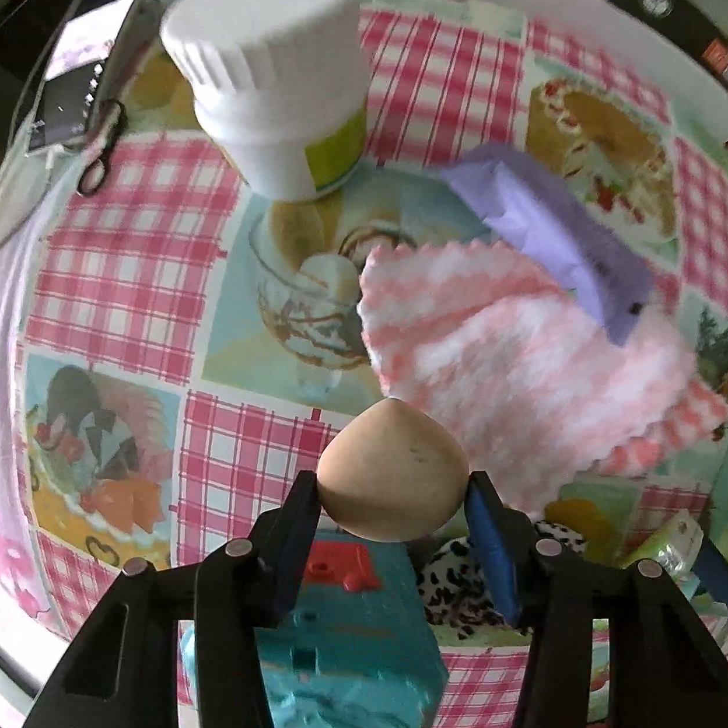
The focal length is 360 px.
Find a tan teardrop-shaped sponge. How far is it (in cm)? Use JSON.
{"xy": [391, 472], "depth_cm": 10.1}
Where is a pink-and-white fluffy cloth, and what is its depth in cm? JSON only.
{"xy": [514, 361], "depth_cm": 13.7}
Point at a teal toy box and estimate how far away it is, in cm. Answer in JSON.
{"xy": [350, 647], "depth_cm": 7.6}
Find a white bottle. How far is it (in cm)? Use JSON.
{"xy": [275, 105], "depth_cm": 6.9}
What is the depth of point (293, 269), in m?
0.145
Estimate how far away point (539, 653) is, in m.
0.045
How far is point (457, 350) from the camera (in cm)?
13.3
